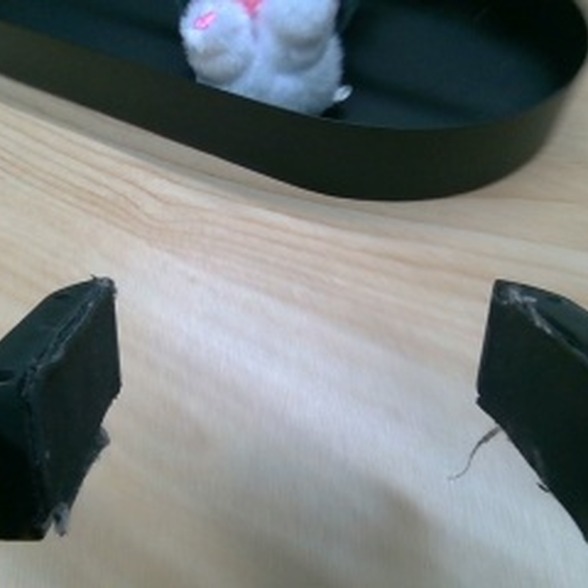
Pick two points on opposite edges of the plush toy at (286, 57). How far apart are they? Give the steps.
Physical size ~ 5.7 cm
Edge pixels: (187, 57), (341, 57)
Size in the image = 341 - 187 = 154 px
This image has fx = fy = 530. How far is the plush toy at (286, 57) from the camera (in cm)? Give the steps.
Distance = focal length * physical size / size in the image = 530 * 5.7 / 154 = 19.6 cm
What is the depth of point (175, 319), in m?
0.155
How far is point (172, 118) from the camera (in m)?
0.196
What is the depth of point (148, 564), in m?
0.117
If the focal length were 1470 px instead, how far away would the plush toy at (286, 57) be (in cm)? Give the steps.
Distance = focal length * physical size / size in the image = 1470 * 5.7 / 154 = 54.4 cm
